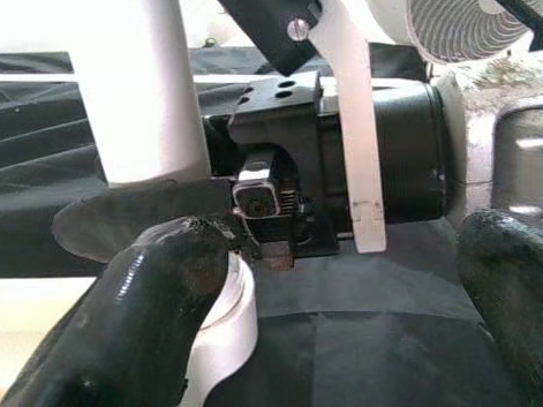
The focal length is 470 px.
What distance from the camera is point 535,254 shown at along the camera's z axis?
0.069 meters

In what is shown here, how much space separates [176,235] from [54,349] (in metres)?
0.031

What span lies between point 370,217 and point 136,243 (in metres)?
0.072

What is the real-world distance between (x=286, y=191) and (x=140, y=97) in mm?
49

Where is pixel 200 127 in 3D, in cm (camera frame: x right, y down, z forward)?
(-2.2, -2.4, 15.0)

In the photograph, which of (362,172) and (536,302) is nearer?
(536,302)

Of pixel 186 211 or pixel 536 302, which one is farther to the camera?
pixel 186 211

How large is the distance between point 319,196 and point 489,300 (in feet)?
0.195

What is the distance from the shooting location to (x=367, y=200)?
5.16 inches

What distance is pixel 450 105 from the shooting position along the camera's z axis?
123 mm

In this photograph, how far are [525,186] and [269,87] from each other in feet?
0.257

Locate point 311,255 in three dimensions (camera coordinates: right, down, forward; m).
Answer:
(0.012, 0.016, 0.144)

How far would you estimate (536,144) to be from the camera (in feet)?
0.361

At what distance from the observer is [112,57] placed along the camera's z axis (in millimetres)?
130

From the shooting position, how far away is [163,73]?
0.443 feet

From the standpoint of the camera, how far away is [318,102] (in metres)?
0.136

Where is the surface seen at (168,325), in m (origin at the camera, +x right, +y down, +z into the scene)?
(-0.016, 0.019, 0.073)

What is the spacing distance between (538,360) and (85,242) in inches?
5.05

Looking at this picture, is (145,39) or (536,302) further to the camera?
(145,39)

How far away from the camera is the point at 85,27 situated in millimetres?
128

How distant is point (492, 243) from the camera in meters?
0.082
